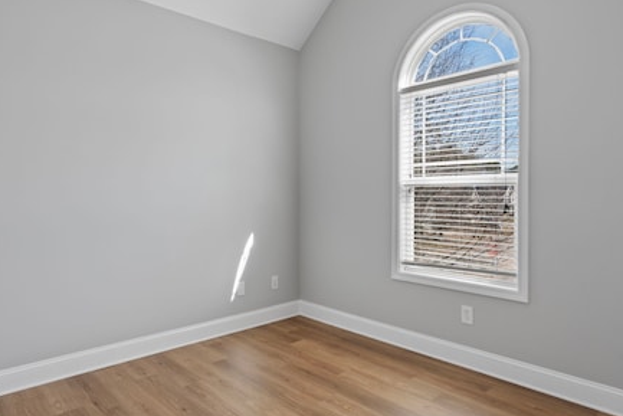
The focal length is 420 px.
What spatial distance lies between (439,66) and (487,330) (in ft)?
6.46

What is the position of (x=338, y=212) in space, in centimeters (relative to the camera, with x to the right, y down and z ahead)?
(24, 4, 398)

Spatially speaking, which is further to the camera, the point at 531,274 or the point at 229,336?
the point at 229,336

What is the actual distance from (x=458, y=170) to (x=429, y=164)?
0.23 m

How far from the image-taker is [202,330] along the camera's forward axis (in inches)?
138

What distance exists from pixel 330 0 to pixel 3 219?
327cm

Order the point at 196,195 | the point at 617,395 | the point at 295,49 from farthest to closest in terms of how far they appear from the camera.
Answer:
the point at 295,49
the point at 196,195
the point at 617,395

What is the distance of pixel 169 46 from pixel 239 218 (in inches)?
62.1

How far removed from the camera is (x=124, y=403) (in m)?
2.43

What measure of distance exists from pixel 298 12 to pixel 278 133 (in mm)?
1134

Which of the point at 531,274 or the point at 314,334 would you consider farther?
the point at 314,334

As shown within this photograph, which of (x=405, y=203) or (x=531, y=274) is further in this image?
(x=405, y=203)

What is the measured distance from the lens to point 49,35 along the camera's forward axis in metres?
2.59

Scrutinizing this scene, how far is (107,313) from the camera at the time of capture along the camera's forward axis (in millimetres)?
2933

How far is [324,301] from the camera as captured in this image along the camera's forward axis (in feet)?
13.6

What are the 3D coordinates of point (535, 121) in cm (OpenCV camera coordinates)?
(141, -55, 282)

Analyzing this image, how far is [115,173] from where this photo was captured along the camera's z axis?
116 inches

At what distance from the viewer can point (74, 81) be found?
2707 millimetres

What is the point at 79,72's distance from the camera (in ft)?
8.96

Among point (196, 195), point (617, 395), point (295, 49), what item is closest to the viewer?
point (617, 395)

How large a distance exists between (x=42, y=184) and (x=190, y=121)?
1248mm

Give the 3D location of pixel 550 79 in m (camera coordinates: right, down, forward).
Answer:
(1.47, -0.80, 2.76)

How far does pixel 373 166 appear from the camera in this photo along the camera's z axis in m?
3.69
